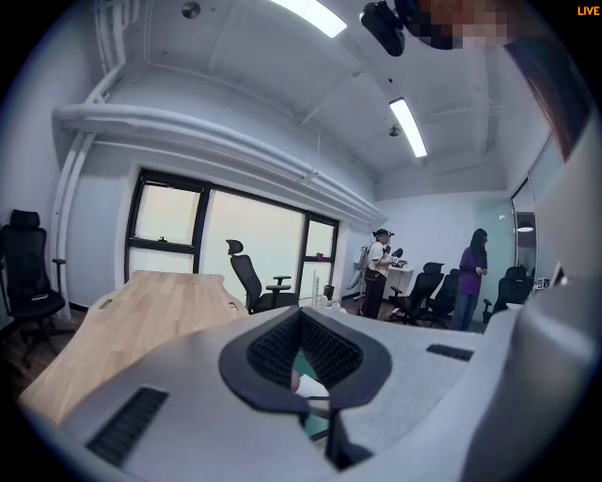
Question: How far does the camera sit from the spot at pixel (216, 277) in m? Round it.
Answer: 1.1

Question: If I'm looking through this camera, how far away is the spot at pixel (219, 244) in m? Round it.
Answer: 1.8

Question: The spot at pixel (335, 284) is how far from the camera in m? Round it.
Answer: 3.0

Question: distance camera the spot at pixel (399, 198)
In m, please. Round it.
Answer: 2.9

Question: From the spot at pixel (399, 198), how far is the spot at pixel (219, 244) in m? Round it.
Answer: 3.8

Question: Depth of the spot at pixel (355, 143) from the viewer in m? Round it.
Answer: 2.5

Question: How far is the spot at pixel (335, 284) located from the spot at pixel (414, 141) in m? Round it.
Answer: 3.0

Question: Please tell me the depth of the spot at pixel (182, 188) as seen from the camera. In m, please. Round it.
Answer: 1.4

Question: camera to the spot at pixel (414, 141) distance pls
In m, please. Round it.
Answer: 1.5

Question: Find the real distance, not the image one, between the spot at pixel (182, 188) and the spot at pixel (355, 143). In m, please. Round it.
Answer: 3.1

